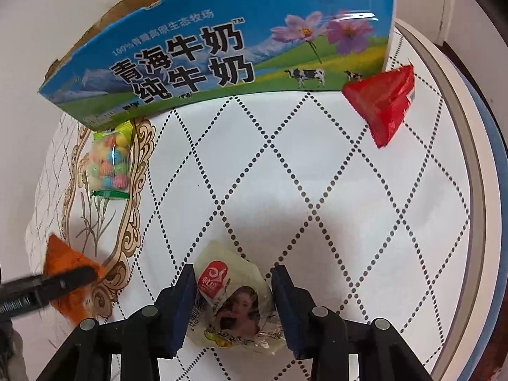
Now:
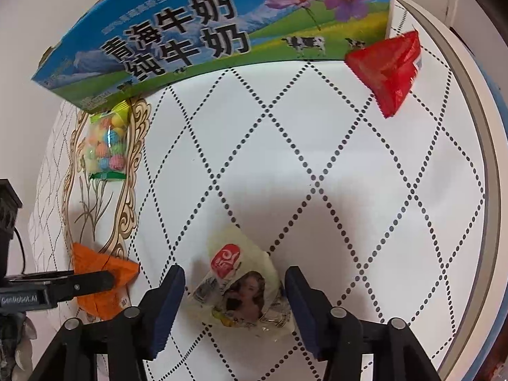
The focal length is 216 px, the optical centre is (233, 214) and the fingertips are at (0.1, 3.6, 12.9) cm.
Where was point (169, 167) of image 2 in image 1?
[175, 191]
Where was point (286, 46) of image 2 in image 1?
[289, 77]
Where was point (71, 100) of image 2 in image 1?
[73, 115]
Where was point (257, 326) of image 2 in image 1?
[255, 342]
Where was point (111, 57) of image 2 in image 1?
[120, 78]
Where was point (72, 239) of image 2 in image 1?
[73, 253]
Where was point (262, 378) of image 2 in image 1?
out of view
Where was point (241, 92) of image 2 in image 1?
[244, 121]
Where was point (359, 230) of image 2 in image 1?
[352, 253]
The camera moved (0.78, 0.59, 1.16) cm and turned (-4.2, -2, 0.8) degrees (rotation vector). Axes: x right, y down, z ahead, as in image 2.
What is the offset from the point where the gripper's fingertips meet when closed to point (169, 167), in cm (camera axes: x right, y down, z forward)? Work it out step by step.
In image 1: (175, 191)
Lens distortion: small
With the camera's turn undone = (175, 191) rotated by (4.2, 2, -0.8) degrees = (182, 176)
Parallax in x = 182 - 169 = 13 px
Pixels from centre = 182 - 233 = -51 px
Depth = (focal length * move right - pixels from centre * move ahead) / parallax = (216 * 0.78 - (-51) * 1.16) / 13 = (168.48 - (-59.16)) / 13 = 227.64 / 13 = 17.5 cm
Right of the camera ~ -5.5 cm
Down from the camera ~ -4.0 cm
Offset = (right, down, depth) - fingertips = (-5.5, -4.0, 17.5) - (0.1, 3.6, 12.9) = (-5.6, -7.6, 4.6) cm
Would the fingertips close on that exact spot? no
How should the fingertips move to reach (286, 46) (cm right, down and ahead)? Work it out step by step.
In image 1: (289, 77)
Lens distortion: too large to triangulate
Estimated depth ~ 12.0 cm
Right of the camera ~ 4.0 cm
Down from the camera ~ -12.5 cm
Offset = (right, down, depth) - fingertips = (4.0, -12.5, 12.0) - (0.1, 3.6, 12.9) = (3.9, -16.1, -0.9) cm
Would the fingertips close on that exact spot? no
